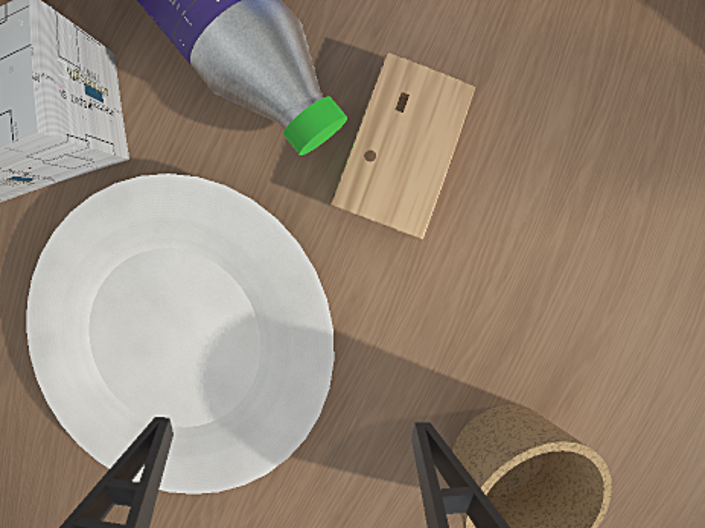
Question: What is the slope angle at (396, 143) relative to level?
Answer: 0°.

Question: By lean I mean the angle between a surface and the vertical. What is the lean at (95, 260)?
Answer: 68°.

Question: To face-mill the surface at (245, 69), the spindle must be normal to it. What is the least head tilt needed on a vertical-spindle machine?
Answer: 33°.

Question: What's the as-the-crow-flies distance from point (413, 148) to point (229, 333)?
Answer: 0.14 m.

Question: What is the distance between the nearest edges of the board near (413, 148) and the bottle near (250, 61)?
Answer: 0.01 m.

